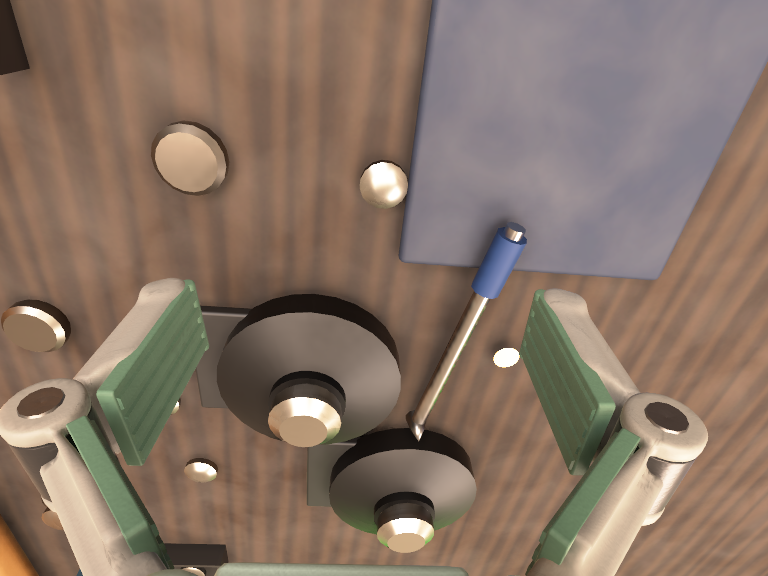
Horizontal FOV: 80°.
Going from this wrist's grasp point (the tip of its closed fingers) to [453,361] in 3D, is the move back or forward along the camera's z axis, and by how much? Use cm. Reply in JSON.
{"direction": "forward", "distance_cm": 13.9}

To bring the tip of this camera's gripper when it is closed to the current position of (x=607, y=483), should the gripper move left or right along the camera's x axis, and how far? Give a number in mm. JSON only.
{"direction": "right", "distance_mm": 44}

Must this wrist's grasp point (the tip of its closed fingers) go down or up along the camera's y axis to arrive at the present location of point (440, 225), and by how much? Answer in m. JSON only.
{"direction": "up", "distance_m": 0.041}

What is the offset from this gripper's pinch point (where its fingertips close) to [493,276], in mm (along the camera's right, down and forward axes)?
(62, -15, 98)

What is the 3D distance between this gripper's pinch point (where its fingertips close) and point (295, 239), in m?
0.122

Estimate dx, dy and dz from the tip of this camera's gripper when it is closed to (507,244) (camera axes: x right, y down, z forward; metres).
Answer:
(0.066, -0.030, 0.087)

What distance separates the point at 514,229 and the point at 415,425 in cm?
15.8

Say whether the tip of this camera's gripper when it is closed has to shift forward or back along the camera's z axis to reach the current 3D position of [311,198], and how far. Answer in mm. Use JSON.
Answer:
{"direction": "forward", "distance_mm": 97}

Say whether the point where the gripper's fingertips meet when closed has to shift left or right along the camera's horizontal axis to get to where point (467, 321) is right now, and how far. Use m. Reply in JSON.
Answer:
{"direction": "right", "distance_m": 0.053}

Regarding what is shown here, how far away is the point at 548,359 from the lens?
4.65 inches

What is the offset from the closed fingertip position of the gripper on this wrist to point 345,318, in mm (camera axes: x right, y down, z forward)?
(-16, 8, 113)

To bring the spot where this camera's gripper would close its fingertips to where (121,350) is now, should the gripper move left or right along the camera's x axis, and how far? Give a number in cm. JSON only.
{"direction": "left", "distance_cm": 5.3}

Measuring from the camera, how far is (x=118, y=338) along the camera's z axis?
0.105 meters

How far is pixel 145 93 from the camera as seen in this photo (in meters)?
0.203

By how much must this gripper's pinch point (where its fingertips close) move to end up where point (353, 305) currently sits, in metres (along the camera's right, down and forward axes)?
(-0.012, 0.001, 0.126)

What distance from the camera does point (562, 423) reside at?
0.358 ft

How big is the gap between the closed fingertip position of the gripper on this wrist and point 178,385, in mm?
54

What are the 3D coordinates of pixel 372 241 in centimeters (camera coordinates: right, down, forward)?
(-0.6, -2.5, 24.7)
